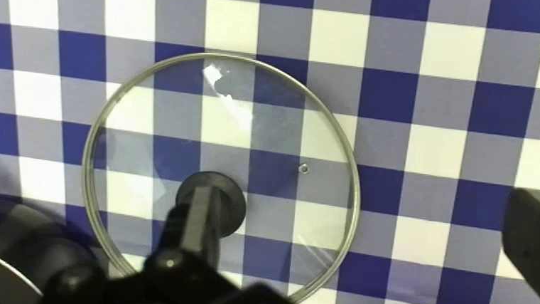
sensor-to-point at (x=51, y=49) distance (meters):
0.461
depth of the point at (x=431, y=83) (meters):
0.419
nearer to lens (the point at (x=316, y=272) / the point at (x=212, y=206)):
point at (x=212, y=206)
range to the point at (x=470, y=182) (meters):
0.436
range to the point at (x=519, y=17) (meters):
0.395
the point at (x=106, y=0) z distance from camera (meters):
0.441
